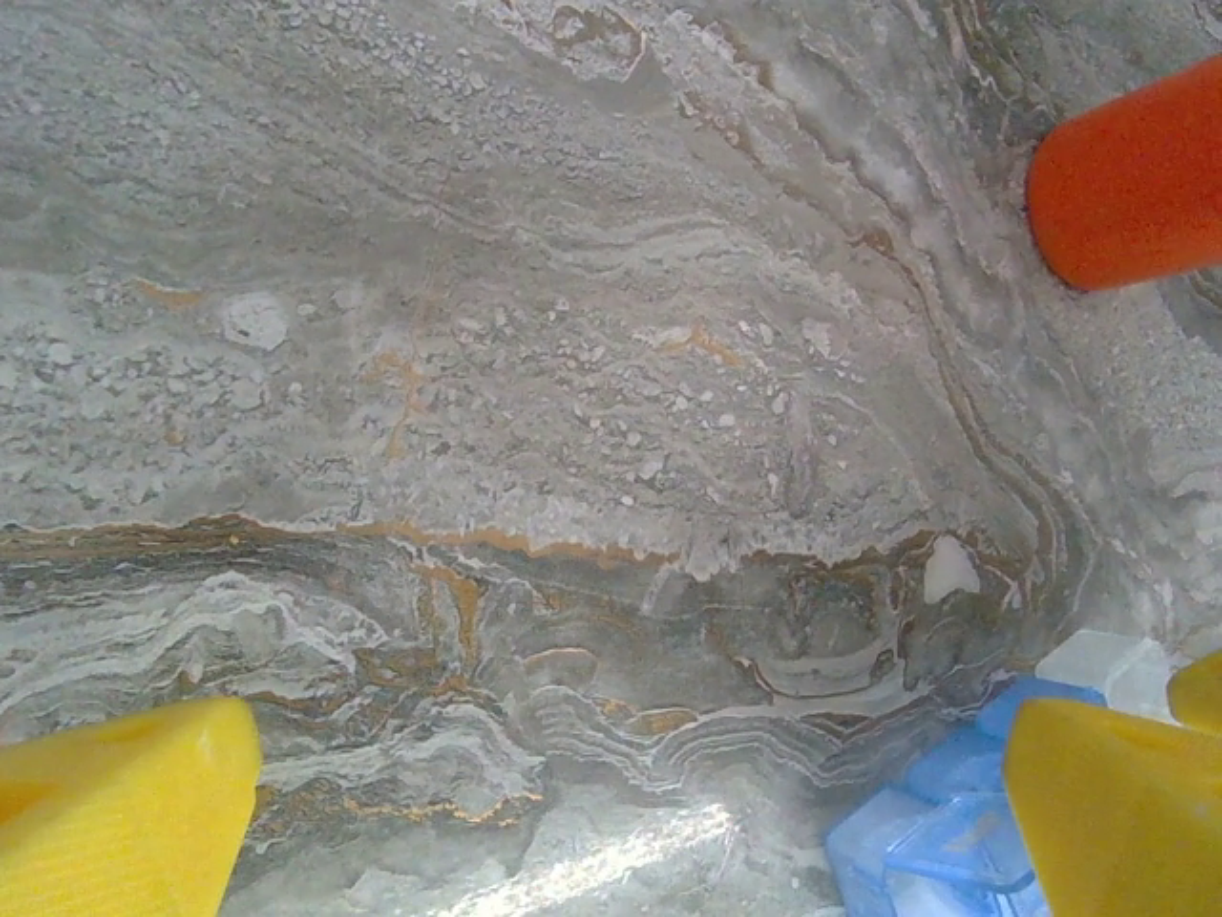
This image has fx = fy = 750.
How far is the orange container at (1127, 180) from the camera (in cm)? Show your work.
True span ~ 5.1 cm
Edges: (1124, 96), (1124, 283)
Span in the image = 283 - 96 = 187 px
Depth = focal length * true span / span in the image = 750 * 5.1 / 187 = 20.5 cm
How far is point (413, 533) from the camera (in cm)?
14.3
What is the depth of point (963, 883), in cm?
16.9
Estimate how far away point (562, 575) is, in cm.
15.6
